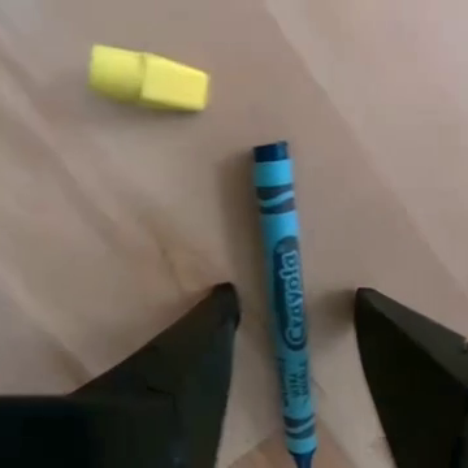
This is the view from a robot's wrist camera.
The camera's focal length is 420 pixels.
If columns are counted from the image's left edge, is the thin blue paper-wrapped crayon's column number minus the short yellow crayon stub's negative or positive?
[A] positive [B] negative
[A] positive
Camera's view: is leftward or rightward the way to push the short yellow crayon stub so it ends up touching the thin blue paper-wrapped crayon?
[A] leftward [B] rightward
[B] rightward
